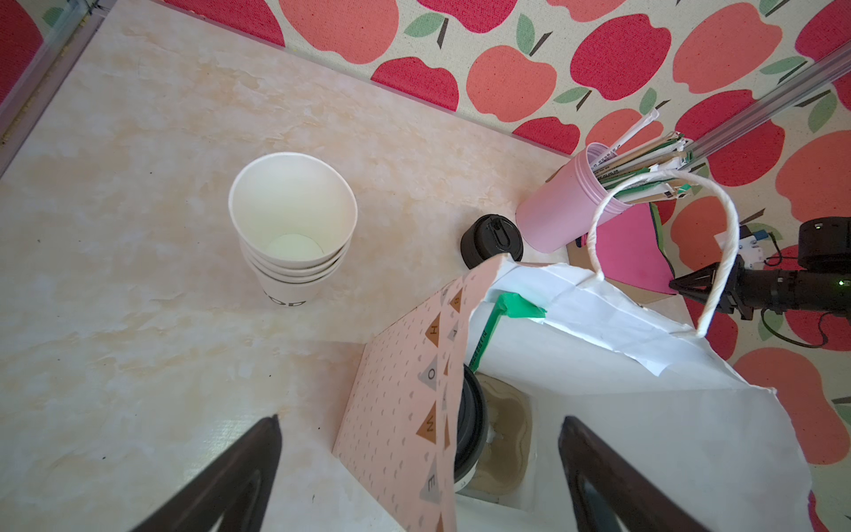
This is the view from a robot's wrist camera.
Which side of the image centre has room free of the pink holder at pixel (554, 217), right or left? left
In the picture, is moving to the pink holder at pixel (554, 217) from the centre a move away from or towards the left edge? away from
